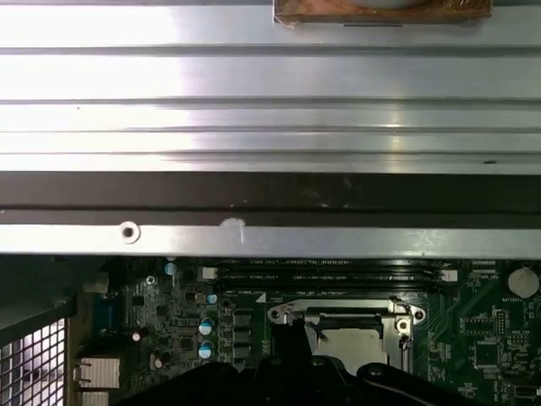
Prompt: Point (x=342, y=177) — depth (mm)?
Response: 71 mm.

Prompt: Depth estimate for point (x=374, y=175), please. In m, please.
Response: 0.072 m.

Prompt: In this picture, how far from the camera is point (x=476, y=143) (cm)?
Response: 25.6 cm.

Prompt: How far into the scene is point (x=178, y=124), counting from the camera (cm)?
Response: 25.6 cm.

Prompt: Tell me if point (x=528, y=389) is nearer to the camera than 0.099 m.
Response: Nope.

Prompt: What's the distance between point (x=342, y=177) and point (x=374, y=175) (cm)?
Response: 0.7 cm.

